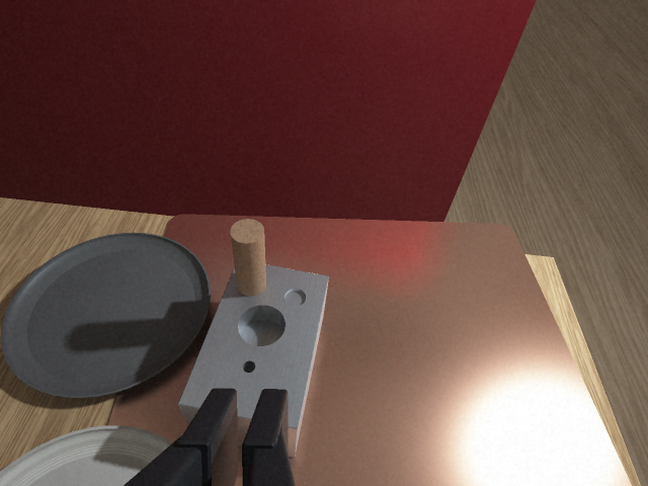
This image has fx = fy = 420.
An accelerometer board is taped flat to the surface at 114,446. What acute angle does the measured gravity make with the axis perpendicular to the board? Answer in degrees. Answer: 22 deg.
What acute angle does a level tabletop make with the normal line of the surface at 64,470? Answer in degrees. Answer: 89 deg.
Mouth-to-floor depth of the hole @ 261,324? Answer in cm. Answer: 2.0 centimetres.
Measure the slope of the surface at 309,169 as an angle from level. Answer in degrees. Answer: 90 deg.
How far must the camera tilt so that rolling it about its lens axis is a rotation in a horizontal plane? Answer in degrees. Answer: 42 deg.
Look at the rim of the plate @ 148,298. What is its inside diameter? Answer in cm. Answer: 15.8 centimetres.
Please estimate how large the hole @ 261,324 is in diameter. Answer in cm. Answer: 3.3 centimetres.
